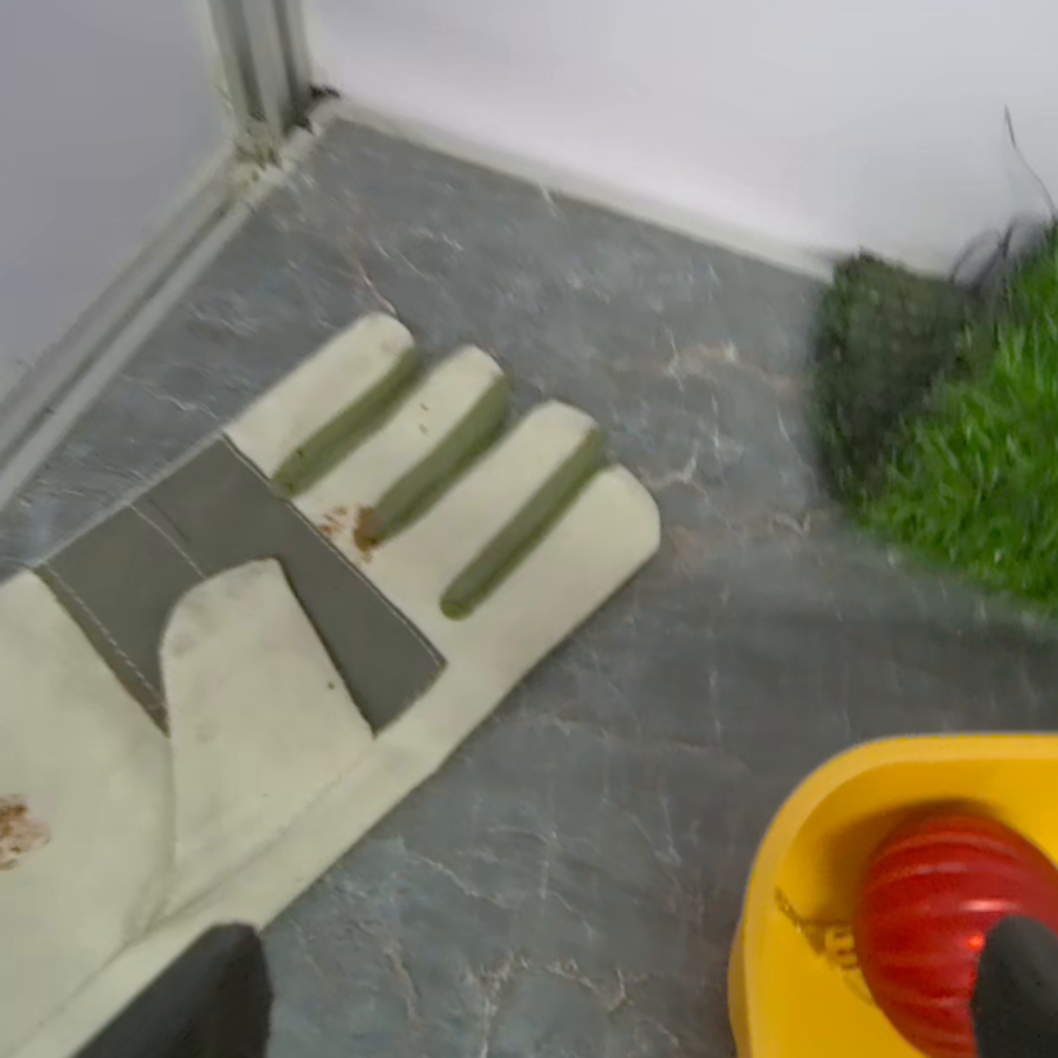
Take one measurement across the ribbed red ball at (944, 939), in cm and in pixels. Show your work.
Actual span ~ 5.5 cm
Endpoints: (876, 1002), (1042, 851)
Span in pixels = sqrt((1042 - 876)**2 + (1002 - 851)**2) = 224 px
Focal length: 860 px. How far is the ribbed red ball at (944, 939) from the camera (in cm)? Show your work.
Depth = focal length * actual span / span in pixels = 860 * 5.5 / 224 = 21.1 cm
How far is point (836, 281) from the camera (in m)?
0.372
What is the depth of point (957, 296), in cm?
38.4
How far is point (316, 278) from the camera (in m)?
0.363
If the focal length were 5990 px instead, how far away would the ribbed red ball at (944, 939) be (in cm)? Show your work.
Depth = focal length * actual span / span in pixels = 5990 * 5.5 / 224 = 147.1 cm
